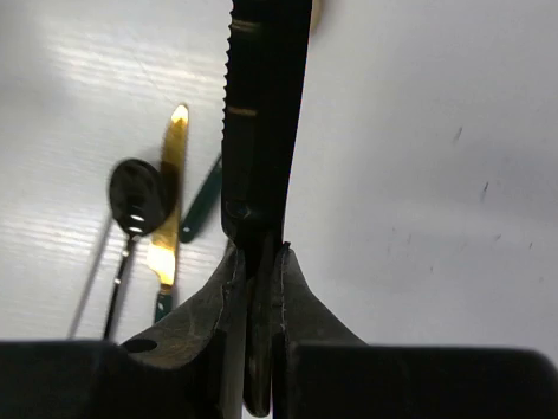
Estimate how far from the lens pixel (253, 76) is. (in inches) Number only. 4.0
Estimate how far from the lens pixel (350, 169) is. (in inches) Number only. 10.8
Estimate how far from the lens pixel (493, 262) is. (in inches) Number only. 10.9
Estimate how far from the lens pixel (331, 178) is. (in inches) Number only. 10.9
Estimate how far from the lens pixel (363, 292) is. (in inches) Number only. 11.3
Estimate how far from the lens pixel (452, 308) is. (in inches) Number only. 11.2
